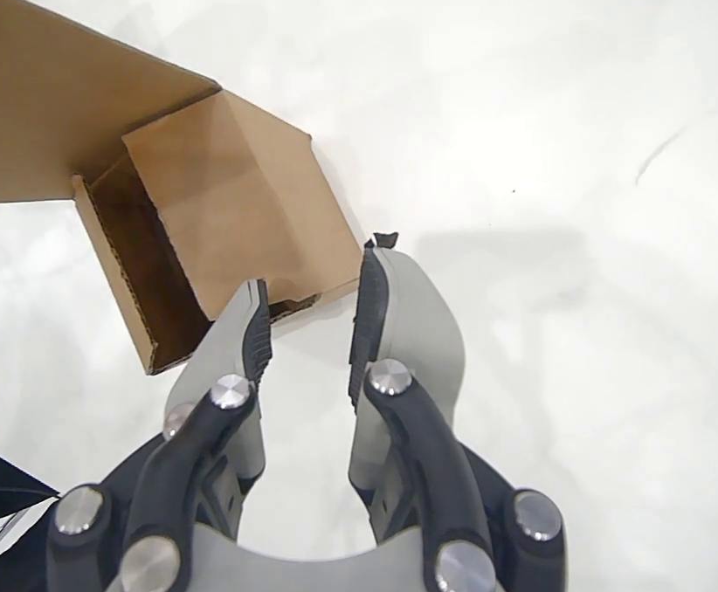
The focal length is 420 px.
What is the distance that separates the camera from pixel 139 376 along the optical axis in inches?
10.61

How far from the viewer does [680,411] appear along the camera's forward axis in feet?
0.601

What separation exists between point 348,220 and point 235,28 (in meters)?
0.121

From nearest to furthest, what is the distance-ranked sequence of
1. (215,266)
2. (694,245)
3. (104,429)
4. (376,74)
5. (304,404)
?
(215,266), (694,245), (376,74), (304,404), (104,429)

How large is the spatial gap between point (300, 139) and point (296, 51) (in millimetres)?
49

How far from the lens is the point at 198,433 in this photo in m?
0.076

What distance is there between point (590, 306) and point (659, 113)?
82 mm

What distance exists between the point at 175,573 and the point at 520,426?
0.592ft

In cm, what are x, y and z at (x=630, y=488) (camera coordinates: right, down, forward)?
(12.1, 8.6, 19.4)

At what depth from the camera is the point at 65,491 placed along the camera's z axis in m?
0.315

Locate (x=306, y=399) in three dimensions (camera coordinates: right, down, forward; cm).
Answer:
(-3.2, 5.8, 23.5)

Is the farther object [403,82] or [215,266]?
[403,82]

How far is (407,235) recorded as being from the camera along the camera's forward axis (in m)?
0.204

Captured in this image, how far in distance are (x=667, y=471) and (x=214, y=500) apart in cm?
20.1

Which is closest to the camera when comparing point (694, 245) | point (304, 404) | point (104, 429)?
point (694, 245)

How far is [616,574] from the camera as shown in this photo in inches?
7.92

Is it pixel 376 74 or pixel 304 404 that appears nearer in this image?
pixel 376 74

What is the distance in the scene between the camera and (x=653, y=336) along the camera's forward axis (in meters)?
0.181

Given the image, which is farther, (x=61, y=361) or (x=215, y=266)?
(x=61, y=361)

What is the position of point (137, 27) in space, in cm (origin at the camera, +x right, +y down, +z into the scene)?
(-13.3, -16.0, 22.7)

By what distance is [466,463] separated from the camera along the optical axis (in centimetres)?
7.6

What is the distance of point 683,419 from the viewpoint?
7.21 inches

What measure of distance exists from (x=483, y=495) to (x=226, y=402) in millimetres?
52
